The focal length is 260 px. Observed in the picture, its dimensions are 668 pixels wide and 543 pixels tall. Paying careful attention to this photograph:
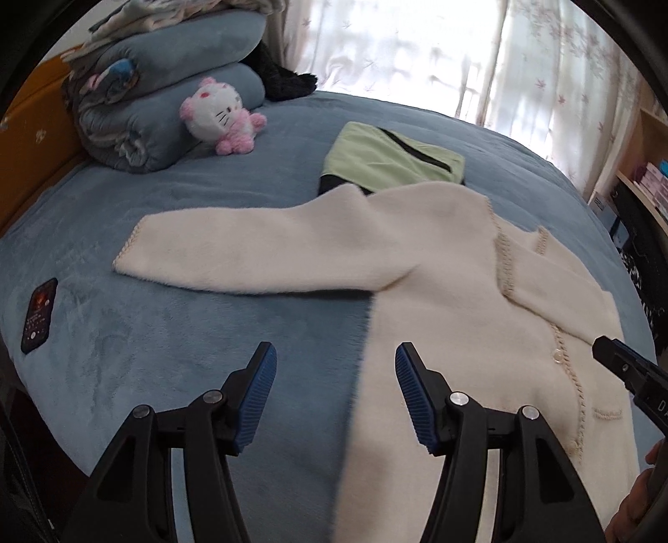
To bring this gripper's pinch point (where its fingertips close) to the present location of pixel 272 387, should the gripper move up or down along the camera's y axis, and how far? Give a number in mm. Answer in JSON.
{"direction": "down", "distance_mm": 59}

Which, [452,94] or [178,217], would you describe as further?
[452,94]

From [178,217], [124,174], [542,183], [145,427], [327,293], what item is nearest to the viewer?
[145,427]

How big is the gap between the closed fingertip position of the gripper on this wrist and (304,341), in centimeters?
12.7

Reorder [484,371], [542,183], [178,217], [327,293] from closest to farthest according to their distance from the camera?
[484,371] → [327,293] → [178,217] → [542,183]

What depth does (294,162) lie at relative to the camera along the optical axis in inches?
19.33

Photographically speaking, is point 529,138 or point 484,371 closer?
point 484,371

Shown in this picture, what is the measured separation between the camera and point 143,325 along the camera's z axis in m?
0.23

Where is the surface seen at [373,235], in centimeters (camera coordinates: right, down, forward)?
(5.3, -6.2, 32.4)

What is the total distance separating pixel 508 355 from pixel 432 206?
10.05 inches

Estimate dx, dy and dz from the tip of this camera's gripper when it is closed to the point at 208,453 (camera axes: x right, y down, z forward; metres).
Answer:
(-0.032, 0.009, -0.080)

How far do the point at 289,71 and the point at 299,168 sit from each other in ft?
2.91

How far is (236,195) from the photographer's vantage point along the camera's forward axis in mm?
408

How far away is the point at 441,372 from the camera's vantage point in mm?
224

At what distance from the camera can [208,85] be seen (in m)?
0.41

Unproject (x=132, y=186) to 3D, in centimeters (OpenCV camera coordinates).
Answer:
(-47.1, -22.9, 43.6)

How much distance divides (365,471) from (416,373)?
0.431 ft

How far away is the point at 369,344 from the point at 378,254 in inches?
4.54

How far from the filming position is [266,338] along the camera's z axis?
0.814 feet

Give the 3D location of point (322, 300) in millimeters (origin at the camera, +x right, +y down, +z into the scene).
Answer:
(-12, 19, 284)

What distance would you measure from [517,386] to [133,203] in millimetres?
690

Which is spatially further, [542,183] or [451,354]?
[542,183]

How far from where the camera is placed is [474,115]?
3.100 feet

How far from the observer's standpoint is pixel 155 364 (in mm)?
204

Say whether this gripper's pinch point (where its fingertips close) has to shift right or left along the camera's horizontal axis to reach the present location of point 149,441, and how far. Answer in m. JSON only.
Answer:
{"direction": "left", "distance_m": 0.051}

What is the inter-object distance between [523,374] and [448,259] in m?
0.18

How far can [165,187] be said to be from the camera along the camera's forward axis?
0.43m
